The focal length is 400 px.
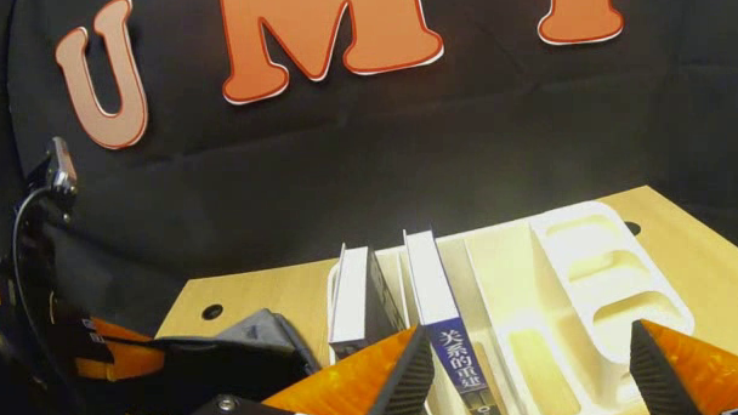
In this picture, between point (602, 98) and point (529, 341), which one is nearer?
point (529, 341)

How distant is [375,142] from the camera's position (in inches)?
26.74

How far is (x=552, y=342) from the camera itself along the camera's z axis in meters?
0.453

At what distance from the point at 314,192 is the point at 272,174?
0.303 ft

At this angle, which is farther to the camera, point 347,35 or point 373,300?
point 347,35

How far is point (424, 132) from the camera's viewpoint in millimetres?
662

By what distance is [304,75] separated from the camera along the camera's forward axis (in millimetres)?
604

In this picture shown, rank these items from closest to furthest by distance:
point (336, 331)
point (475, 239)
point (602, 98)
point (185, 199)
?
point (336, 331) < point (475, 239) < point (602, 98) < point (185, 199)

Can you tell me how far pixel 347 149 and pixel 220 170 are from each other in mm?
272

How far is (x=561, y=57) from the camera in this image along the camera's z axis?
1.828 ft

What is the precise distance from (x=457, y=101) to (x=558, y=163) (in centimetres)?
25.2

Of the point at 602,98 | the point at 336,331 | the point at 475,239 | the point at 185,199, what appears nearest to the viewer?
the point at 336,331

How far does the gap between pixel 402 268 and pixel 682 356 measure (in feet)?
1.294

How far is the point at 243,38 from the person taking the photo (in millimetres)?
564

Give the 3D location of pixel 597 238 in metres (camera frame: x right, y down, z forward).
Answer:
(0.261, 0.046, 0.394)

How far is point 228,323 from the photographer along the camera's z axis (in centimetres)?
73.8

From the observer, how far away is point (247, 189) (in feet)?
2.495

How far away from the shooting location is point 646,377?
96 millimetres

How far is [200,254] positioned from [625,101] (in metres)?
1.003

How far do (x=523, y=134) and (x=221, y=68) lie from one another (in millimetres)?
562

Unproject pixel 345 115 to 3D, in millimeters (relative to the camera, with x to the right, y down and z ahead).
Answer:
(-46, -173, 653)

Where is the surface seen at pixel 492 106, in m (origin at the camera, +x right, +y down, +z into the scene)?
(0.206, -0.199, 0.623)

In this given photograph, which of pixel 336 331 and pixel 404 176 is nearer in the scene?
pixel 336 331
